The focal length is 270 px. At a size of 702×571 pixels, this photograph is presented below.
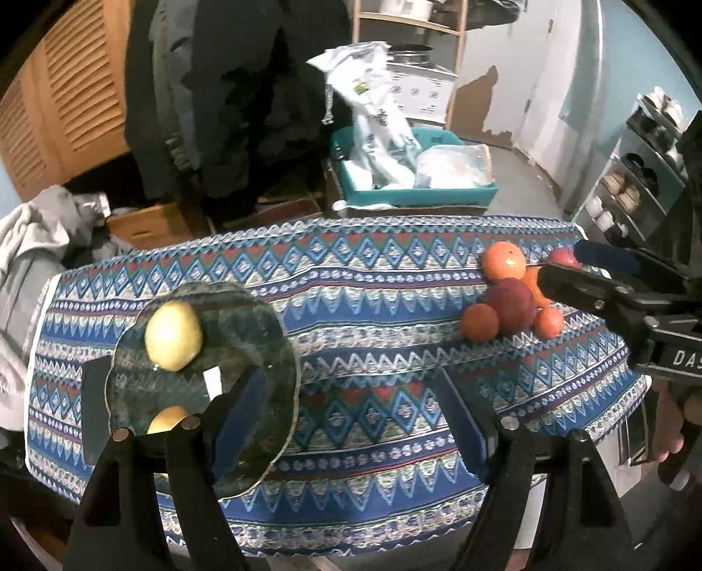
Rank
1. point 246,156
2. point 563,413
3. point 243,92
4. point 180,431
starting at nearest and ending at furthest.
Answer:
point 180,431 < point 563,413 < point 243,92 < point 246,156

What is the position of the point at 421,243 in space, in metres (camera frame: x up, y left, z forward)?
(0.075, -0.103, 0.371)

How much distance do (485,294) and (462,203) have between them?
267mm

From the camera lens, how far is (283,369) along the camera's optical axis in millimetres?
237

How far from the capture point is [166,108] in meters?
0.331

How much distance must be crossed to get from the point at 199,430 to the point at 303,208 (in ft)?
2.336

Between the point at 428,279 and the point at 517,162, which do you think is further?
the point at 517,162

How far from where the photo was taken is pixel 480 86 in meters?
1.097

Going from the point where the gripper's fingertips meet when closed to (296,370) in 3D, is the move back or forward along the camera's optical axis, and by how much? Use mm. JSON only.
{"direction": "forward", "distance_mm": 93}

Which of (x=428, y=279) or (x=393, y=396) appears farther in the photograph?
(x=428, y=279)

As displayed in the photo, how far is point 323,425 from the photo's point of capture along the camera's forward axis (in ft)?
0.758

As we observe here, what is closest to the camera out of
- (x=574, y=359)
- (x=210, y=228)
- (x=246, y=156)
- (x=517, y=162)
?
(x=574, y=359)

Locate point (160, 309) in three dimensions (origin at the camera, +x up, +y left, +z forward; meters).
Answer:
(-0.015, 0.208, 0.243)

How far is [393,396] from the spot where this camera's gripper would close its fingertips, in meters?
0.149

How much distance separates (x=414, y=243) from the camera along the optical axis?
36.9cm

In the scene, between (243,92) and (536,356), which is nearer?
(536,356)

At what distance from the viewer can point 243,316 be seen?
28.5cm

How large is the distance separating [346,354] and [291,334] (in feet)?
0.224

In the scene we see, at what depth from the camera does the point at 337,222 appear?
1.197 feet

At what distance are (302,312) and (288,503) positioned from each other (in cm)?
20.7

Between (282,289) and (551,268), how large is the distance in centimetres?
28.5

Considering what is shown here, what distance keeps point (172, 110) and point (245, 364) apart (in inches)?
19.31

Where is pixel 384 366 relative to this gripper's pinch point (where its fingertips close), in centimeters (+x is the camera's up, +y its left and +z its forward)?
(-3.9, -3.7, 14.4)

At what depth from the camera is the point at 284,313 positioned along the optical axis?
308 millimetres

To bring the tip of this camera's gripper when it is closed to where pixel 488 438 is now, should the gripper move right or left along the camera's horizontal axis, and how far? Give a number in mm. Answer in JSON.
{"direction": "right", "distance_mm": 42}

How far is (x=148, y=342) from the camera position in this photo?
23.1cm

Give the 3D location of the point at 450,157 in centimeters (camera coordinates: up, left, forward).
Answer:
(30.2, -22.1, 50.2)
